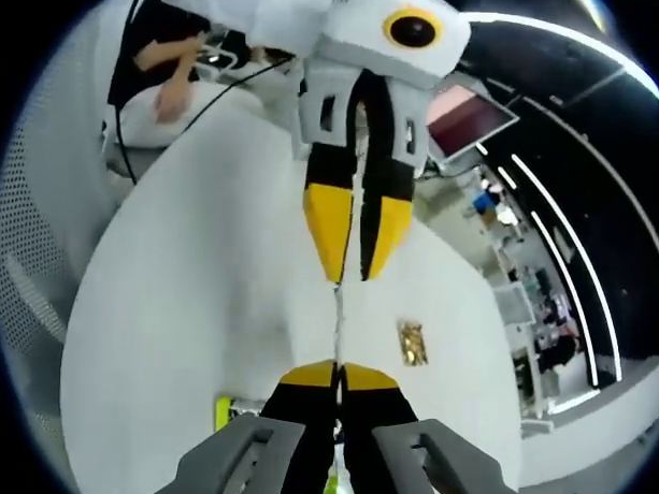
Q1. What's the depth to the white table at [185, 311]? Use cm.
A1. 13.5 centimetres

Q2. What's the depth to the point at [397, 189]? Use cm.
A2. 11.3 centimetres

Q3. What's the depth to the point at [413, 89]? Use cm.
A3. 11.2 centimetres

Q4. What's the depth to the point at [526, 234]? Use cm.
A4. 339.0 centimetres

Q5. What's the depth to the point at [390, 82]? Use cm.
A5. 11.0 centimetres

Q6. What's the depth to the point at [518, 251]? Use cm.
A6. 341.3 centimetres

